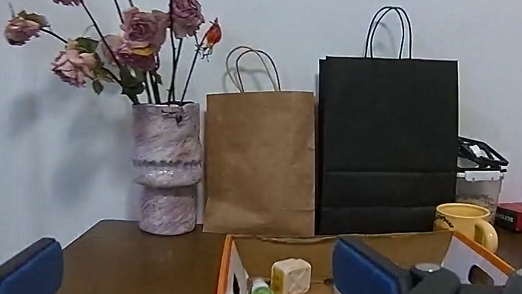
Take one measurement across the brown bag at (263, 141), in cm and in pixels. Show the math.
Actual span: about 20.9 cm
Edges: (204, 140), (314, 142)
Span in pixels = sqrt((314 - 204)^2 + (142 - 140)^2) = 110 px
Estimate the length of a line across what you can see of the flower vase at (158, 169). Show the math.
Actual span: about 12.3 cm
Edges: (134, 170), (201, 168)
Span in pixels = sqrt((201 - 134)^2 + (170 - 168)^2) = 67 px
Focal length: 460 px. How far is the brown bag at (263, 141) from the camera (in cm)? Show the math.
Depth = focal length * actual span / span in pixels = 460 * 20.9 / 110 = 87.4 cm
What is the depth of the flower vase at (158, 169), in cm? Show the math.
Depth = focal length * actual span / span in pixels = 460 * 12.3 / 67 = 84.4 cm
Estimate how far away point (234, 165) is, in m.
0.869
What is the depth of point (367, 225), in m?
0.780
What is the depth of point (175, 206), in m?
0.846
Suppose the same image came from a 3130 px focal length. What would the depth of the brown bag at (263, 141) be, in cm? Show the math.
Depth = focal length * actual span / span in pixels = 3130 * 20.9 / 110 = 594.7 cm
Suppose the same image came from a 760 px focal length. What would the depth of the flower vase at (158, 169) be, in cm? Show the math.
Depth = focal length * actual span / span in pixels = 760 * 12.3 / 67 = 139.5 cm
